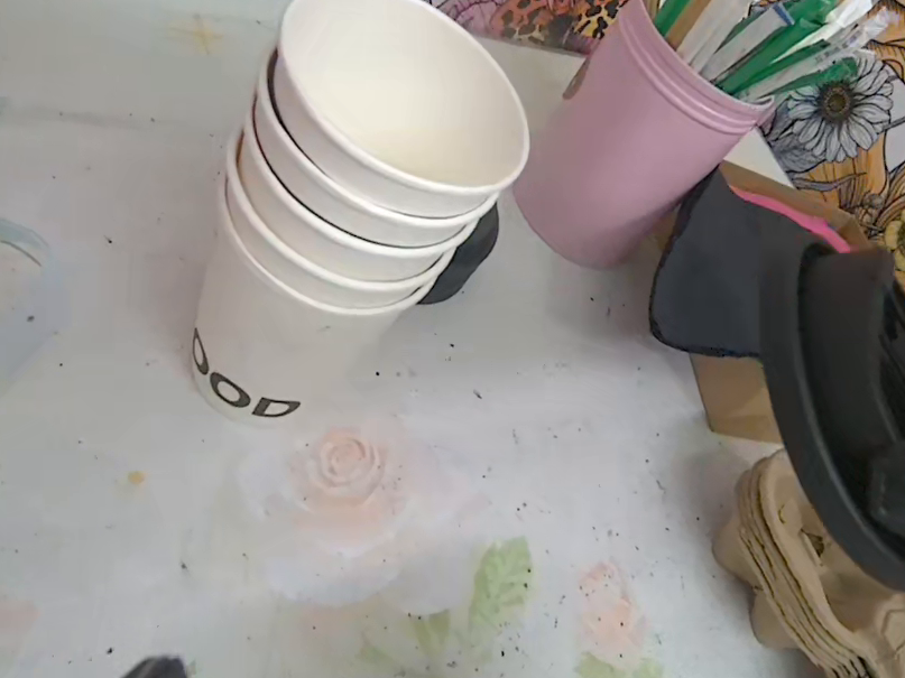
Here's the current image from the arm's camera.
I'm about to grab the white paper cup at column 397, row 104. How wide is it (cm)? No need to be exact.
About 9 cm
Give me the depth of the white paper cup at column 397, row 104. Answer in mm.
About 275 mm
